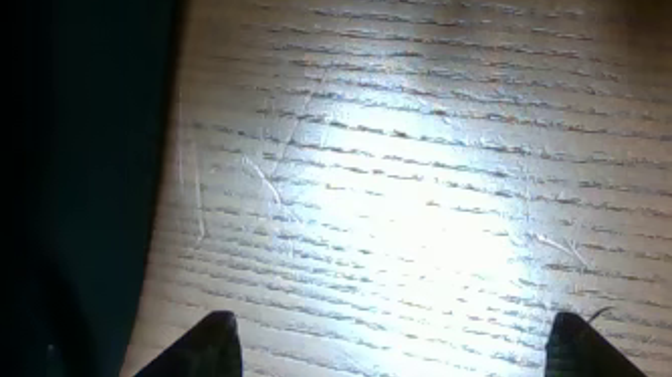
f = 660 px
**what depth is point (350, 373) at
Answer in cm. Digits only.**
17.4

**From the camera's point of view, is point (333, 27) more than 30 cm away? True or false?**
False

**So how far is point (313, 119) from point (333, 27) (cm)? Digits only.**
2.2

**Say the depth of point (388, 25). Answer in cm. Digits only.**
13.0

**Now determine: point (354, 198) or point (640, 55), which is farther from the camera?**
point (354, 198)

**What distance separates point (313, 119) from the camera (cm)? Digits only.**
14.5

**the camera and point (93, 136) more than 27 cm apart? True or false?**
False

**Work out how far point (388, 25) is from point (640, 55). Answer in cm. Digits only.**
4.9

